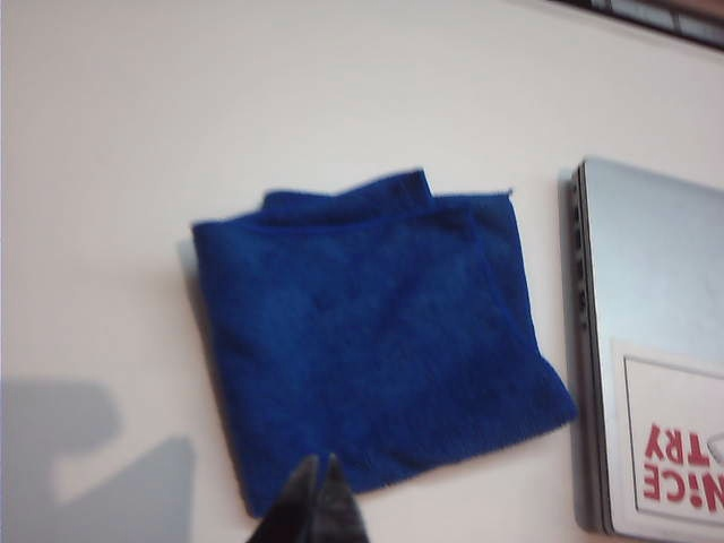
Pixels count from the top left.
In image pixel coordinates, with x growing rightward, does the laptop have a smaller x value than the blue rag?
No.
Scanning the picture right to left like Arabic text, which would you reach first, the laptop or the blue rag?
The laptop.
